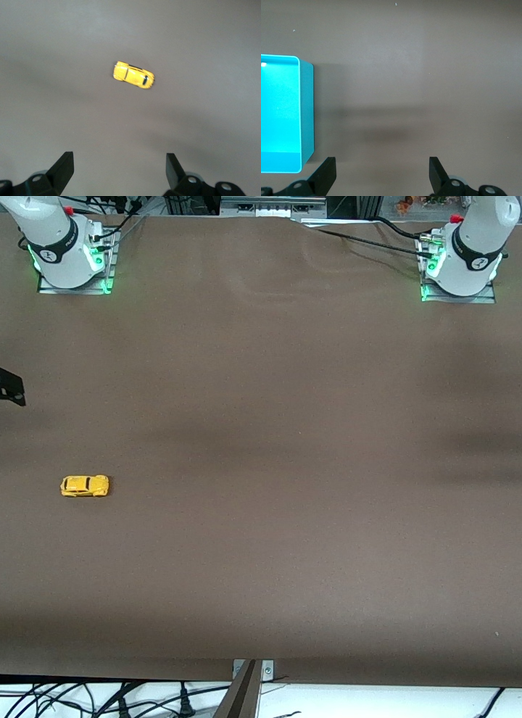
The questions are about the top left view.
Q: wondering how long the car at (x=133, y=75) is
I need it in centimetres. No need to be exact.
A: Roughly 11 centimetres.
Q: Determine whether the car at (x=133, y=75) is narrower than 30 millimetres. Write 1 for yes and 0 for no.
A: 0
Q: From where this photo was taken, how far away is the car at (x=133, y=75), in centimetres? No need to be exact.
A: 39 centimetres.
